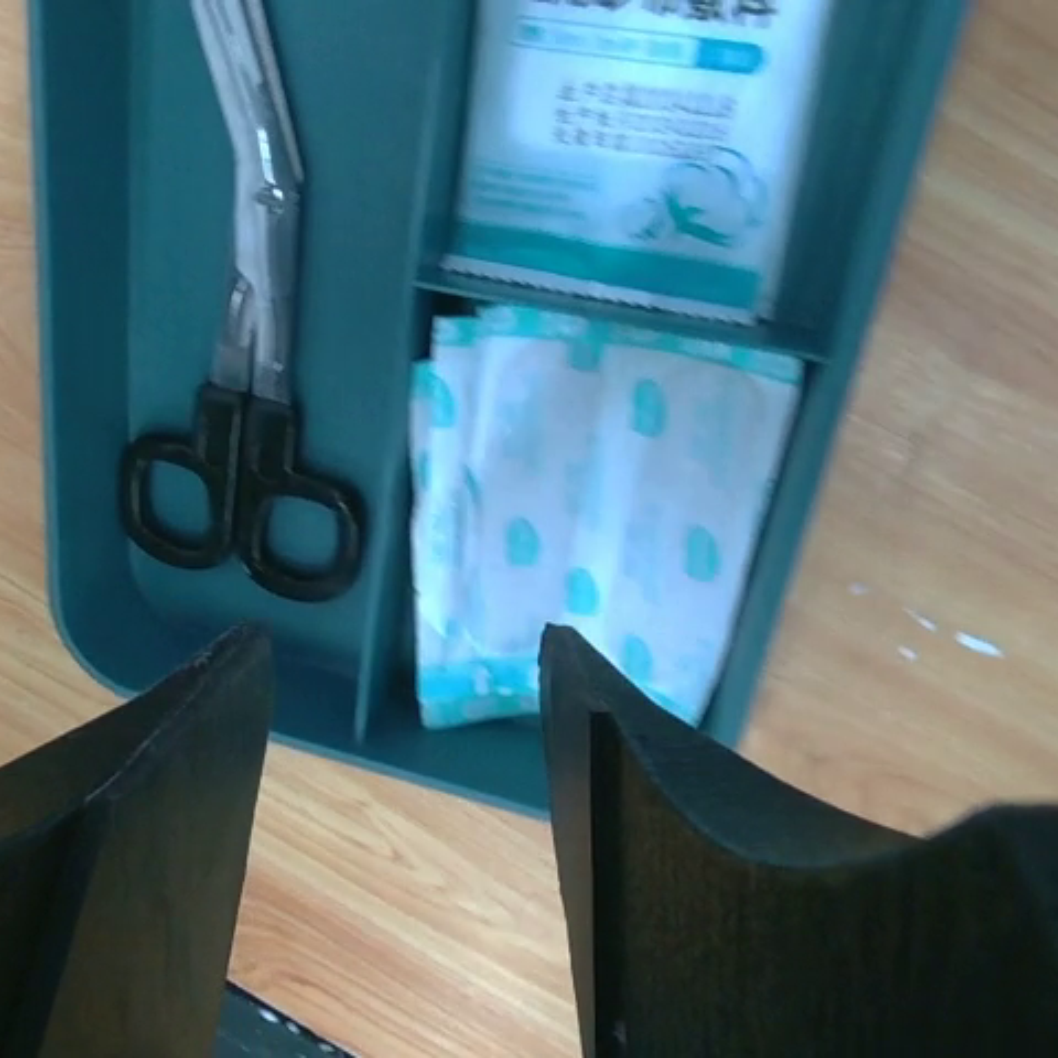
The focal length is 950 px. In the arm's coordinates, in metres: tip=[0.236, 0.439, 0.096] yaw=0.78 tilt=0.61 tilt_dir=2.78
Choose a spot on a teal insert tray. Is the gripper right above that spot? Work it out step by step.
Teal insert tray: pixel (375, 54)
Spot straight below the gripper: (488, 536)
Gap right in the image ≈ -0.025 m
Gap up in the image ≈ 0.094 m
Image right, in the arm's axes = (cos(yaw), sin(yaw)) = (cos(0.78), sin(0.78)) = (0.711, 0.703)
Image up, in the arm's axes = (-sin(yaw), cos(yaw)) = (-0.703, 0.711)
Move = gap right * image right + gap up * image up = -0.025 * (0.711, 0.703) + 0.094 * (-0.703, 0.711) = (-0.084, 0.049) m
Target = tip + move = (0.236, 0.439) + (-0.084, 0.049) = (0.152, 0.488) m
Distance to move = sqrt((-0.084)^2 + 0.049^2) = 0.097 m
Lined up (within 0.02 m)? 0.097 >= 0.02, so no
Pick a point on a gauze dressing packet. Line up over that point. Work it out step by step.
Gauze dressing packet: pixel (640, 98)
Spot straight below the gripper: (488, 536)
Gap right in the image ≈ 0.027 m
Gap up in the image ≈ 0.084 m
Image right, in the arm's axes = (cos(yaw), sin(yaw)) = (cos(0.78), sin(0.78)) = (0.711, 0.703)
Image up, in the arm's axes = (-sin(yaw), cos(yaw)) = (-0.703, 0.711)
Move = gap right * image right + gap up * image up = 0.027 * (0.711, 0.703) + 0.084 * (-0.703, 0.711) = (-0.040, 0.079) m
Target = tip + move = (0.236, 0.439) + (-0.040, 0.079) = (0.196, 0.518) m
Distance to move = sqrt((-0.040)^2 + 0.079^2) = 0.089 m
Lined up before the move (within 0.02 m)? 0.089 >= 0.02, so no
